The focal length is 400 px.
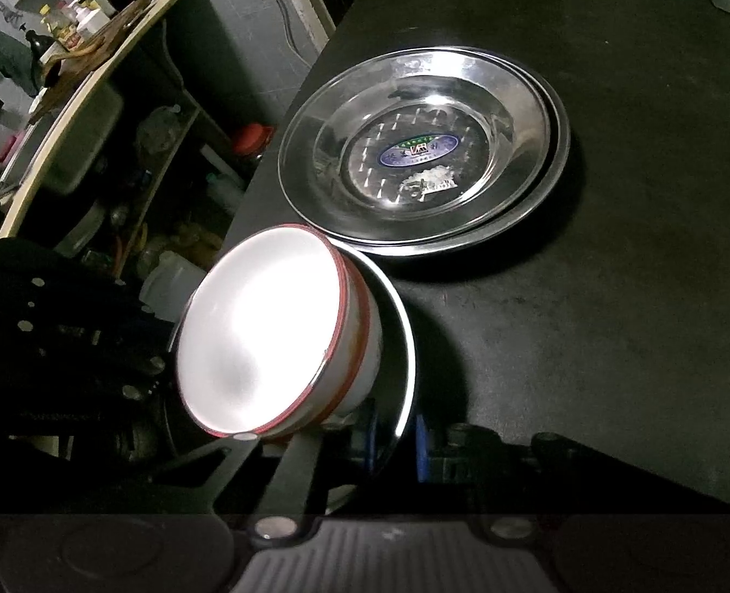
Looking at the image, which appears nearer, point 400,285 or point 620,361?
point 620,361

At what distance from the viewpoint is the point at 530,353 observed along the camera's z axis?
7.11 inches

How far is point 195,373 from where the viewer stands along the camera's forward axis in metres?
0.145

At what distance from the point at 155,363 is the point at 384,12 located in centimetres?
37.8

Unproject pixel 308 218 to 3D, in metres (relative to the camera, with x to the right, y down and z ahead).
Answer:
(-0.031, -0.043, 0.217)

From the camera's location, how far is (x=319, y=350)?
12.2 centimetres

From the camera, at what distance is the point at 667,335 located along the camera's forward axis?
15.9 cm

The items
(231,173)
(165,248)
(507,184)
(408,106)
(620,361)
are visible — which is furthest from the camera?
(231,173)

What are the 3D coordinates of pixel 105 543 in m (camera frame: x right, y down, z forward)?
(-0.041, 0.037, 0.043)

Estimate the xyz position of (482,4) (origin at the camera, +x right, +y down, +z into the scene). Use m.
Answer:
(0.105, -0.281, 0.299)

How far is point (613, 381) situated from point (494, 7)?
337 mm

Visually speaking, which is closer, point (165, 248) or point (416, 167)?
point (416, 167)

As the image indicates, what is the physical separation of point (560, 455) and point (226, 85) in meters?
1.366

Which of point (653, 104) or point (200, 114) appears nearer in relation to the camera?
point (653, 104)

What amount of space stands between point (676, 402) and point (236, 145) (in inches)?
52.24

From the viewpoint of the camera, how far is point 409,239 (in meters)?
0.196

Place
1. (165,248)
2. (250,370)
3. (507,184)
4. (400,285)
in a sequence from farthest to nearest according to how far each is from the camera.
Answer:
(165,248), (400,285), (507,184), (250,370)

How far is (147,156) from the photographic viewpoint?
3.474 ft

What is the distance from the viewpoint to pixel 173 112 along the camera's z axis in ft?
3.486

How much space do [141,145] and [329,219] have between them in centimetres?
114.8

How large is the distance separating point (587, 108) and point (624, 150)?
4.2 centimetres

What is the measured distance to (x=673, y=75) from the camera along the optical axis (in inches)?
8.20

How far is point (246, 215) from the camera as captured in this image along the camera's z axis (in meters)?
0.279
